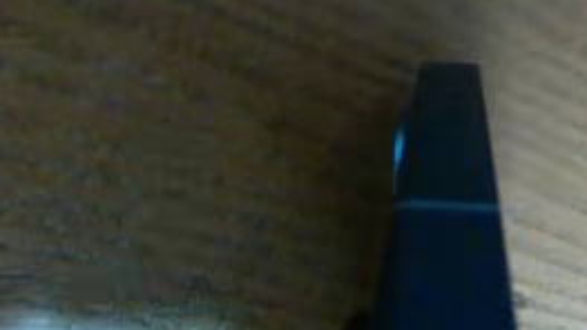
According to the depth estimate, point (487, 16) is 3.6 in from the camera.
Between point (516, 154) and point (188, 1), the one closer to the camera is point (188, 1).
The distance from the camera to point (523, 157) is 4.0 in.
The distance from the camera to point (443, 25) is 3.5 in.
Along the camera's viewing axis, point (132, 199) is 3.4 in out.
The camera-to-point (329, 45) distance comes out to 3.4 in.
